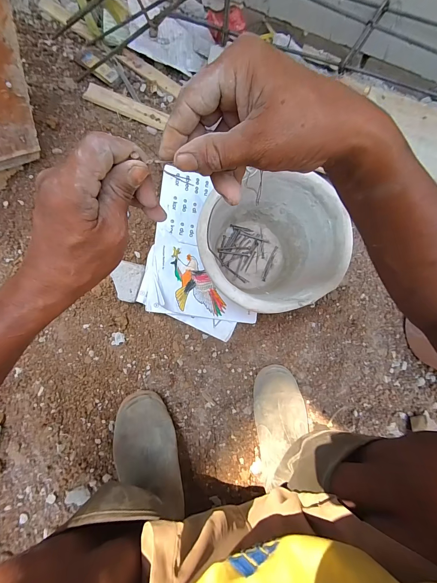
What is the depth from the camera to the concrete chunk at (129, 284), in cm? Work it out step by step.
Edges: (130, 262), (120, 301)
Real span across the view: about 8.0 cm
Span in the image = sqrt((130 - 120)^2 + (301 - 262)^2) = 40 px
Focal length: about 270 px
Depth = focal length * real span / span in the image = 270 * 8.0 / 40 = 54.0 cm
